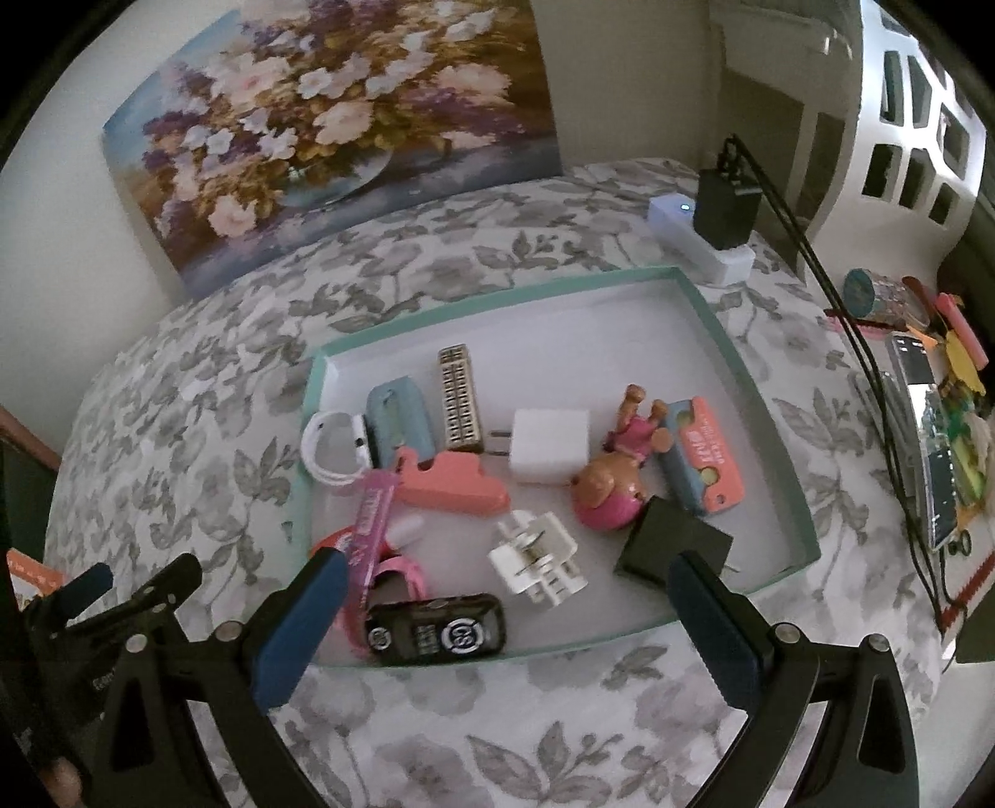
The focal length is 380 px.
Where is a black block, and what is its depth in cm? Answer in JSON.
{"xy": [671, 544], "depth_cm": 16.5}
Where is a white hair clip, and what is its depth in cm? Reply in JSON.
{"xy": [541, 553], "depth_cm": 16.3}
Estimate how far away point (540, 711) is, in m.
0.16
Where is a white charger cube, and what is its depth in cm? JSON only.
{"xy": [550, 444], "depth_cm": 20.2}
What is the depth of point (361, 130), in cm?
31.5
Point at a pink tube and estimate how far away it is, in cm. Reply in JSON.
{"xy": [373, 522], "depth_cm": 19.3}
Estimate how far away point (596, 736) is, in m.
0.15
